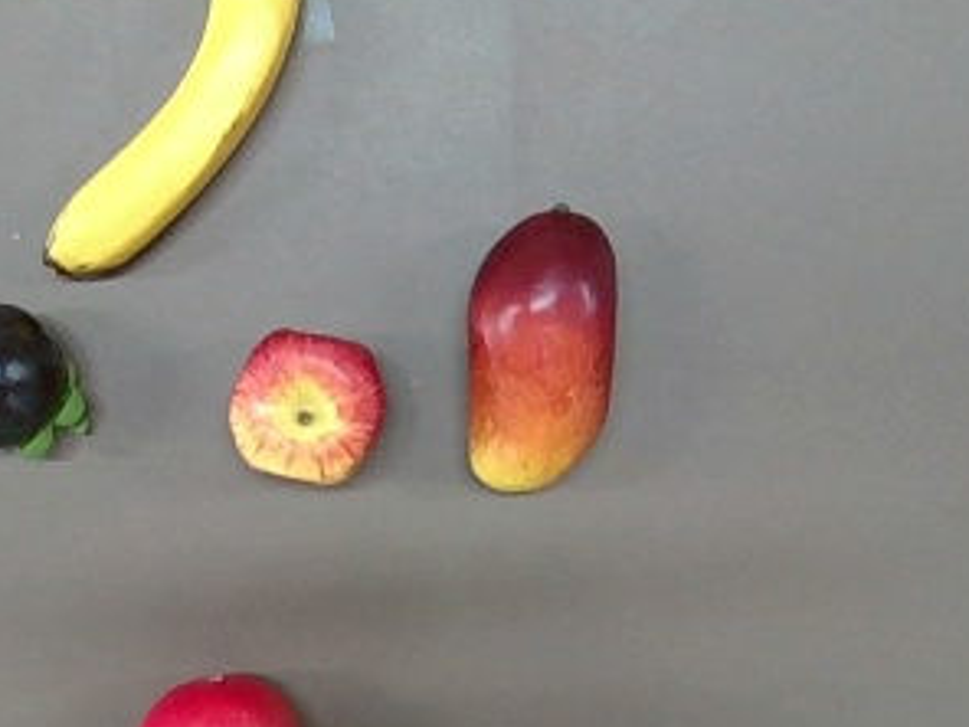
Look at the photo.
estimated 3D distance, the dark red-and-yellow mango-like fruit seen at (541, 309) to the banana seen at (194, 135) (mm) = 161
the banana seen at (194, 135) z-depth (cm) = 52.7
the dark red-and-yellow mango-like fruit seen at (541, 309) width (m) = 0.060
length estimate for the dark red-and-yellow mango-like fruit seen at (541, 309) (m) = 0.116
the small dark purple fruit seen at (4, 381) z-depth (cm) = 53.1
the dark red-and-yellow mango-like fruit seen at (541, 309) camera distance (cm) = 51.9
